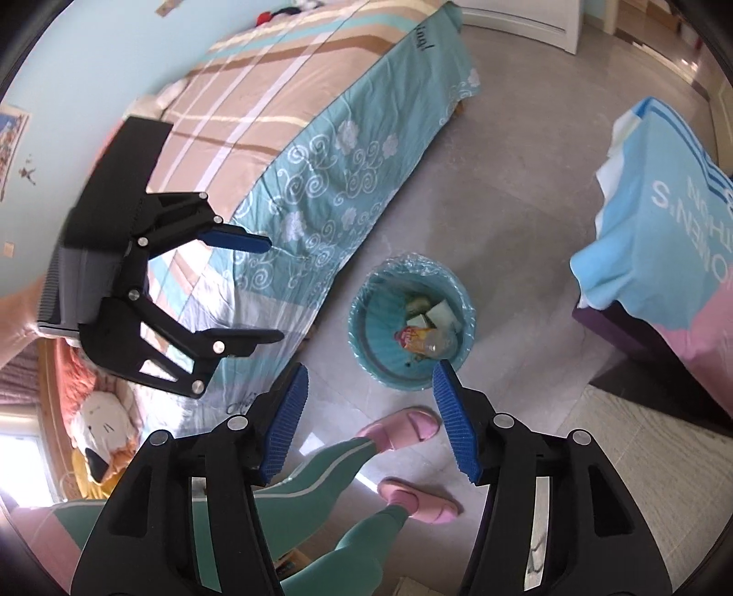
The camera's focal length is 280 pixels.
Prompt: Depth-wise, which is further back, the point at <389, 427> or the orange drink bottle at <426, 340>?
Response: point at <389, 427>

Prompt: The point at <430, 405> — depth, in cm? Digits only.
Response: 72.5

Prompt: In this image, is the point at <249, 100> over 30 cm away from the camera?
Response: Yes

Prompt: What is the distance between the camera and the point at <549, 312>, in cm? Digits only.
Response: 63.8

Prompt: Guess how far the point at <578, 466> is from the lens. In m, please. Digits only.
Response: 0.052

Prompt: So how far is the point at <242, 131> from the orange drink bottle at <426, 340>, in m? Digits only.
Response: 0.652

